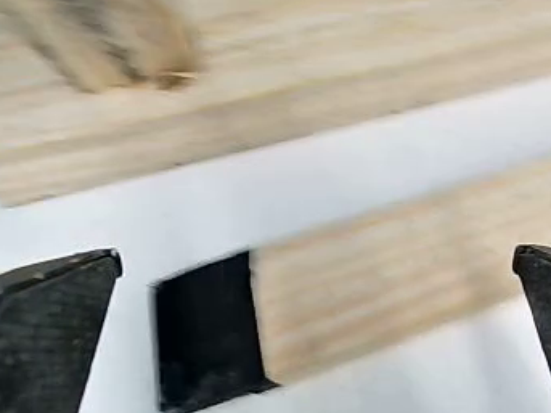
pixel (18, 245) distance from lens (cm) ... 15.8
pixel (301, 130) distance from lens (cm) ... 17.3
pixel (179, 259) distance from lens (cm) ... 15.1
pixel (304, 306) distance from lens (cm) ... 14.0
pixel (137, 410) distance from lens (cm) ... 13.0
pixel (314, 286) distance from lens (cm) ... 14.2
